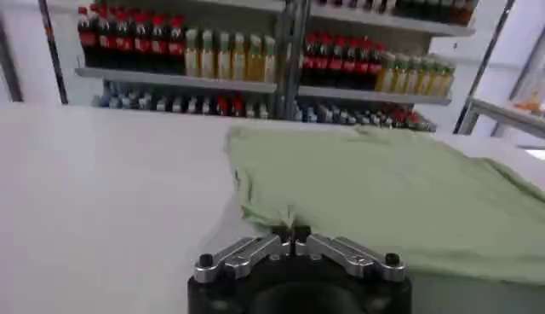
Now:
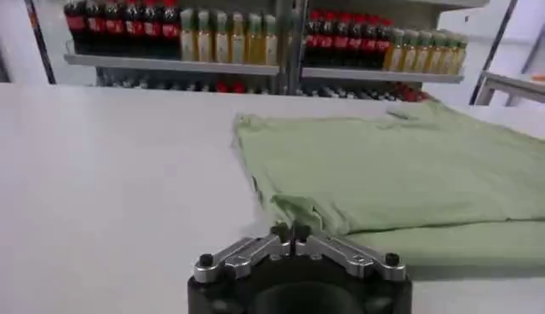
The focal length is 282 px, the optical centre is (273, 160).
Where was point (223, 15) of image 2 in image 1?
[226, 36]
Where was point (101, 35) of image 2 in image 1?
[111, 51]
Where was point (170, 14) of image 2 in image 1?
[176, 34]
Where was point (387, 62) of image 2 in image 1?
[379, 84]
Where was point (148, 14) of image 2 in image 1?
[156, 32]
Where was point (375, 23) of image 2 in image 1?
[369, 47]
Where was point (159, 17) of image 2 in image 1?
[166, 36]
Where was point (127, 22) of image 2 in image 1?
[135, 40]
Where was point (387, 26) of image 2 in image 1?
[380, 50]
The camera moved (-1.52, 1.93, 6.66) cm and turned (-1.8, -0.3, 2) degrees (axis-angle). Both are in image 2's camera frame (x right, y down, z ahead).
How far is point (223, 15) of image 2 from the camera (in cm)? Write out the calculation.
Match in image 1: (226, 36)
Lens distortion: small
Without the rotation = (226, 36) rotated by (1.8, 0.3, -2) degrees = (222, 27)
Parallax in y = 27 − 15 = 12 px
Pixels from centre = 27 − 160 = -133 px
Depth = (focal length × move down − pixels from centre × move ahead) / parallax = (282 × 1.93 − (-133) × 6.66) / 12 = (544.26 − (-885.78)) / 12 = 1430.04 / 12 = 119.2 cm
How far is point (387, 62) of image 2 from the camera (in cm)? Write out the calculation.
Match in image 1: (379, 84)
Lens distortion: small
Without the rotation = (379, 84) rotated by (1.8, 0.3, -2) degrees = (379, 71)
Parallax in y = 71 − 62 = 9 px, too small to triangulate
Estimated depth ≈ 139.2 cm
